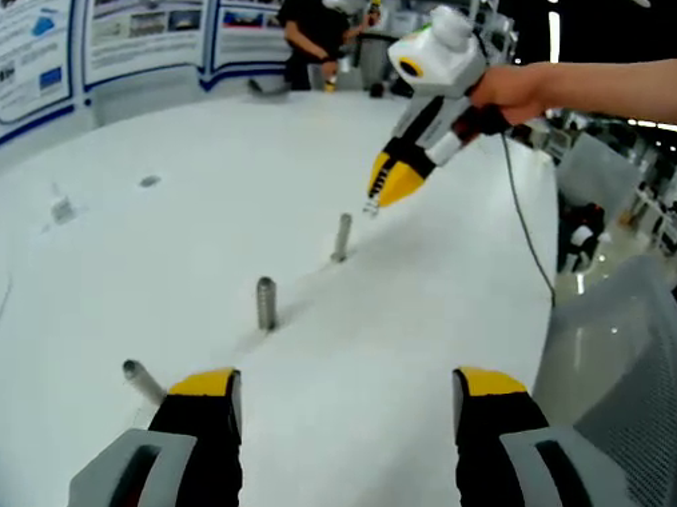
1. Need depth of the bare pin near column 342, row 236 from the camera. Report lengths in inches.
Somewhere near 11.9 inches.
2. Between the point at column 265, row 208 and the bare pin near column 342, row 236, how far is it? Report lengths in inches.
Somewhere around 5.6 inches.
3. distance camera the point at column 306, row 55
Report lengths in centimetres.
Roughly 122.0 centimetres.
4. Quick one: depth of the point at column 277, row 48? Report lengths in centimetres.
I'd estimate 199.1 centimetres.
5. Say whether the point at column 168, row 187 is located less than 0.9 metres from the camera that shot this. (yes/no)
yes
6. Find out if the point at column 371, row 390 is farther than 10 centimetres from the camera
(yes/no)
yes
